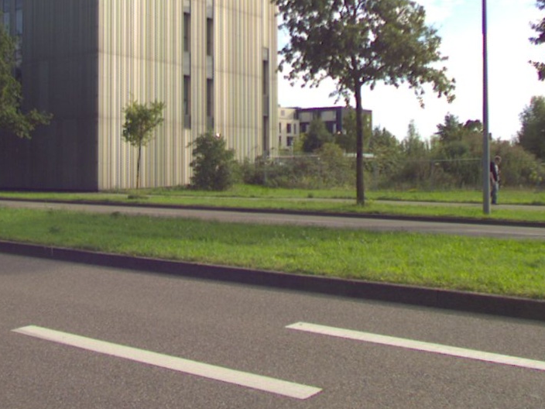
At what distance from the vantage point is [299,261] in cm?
913

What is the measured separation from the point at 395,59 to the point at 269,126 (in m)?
32.9

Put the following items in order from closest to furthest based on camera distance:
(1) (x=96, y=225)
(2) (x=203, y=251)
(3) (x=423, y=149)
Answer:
(2) (x=203, y=251)
(1) (x=96, y=225)
(3) (x=423, y=149)

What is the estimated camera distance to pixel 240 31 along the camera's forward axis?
2081 inches

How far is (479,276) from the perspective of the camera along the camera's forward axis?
805 centimetres

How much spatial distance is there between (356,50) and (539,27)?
5.13 meters

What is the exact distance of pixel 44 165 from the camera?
147ft

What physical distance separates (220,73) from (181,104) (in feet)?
14.6

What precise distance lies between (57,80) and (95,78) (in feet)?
10.6

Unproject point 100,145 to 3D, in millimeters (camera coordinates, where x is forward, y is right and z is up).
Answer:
(42193, -9615, 3180)

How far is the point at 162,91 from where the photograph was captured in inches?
1824

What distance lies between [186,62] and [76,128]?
8916 mm

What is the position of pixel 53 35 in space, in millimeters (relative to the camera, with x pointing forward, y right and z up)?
(44043, -12969, 9713)

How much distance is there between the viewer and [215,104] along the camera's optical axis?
166 feet

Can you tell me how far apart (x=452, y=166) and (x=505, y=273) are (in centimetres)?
4548

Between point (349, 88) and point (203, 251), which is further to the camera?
point (349, 88)

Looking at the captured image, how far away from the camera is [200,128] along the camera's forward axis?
4943cm

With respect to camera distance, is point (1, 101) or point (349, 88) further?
point (1, 101)

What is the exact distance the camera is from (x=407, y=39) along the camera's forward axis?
24.1 m

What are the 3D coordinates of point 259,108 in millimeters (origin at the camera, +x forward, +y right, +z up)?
(54880, -976, 6694)

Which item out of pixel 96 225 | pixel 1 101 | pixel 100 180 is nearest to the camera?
pixel 96 225

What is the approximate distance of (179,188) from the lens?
142 ft

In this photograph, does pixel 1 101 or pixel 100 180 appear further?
pixel 100 180
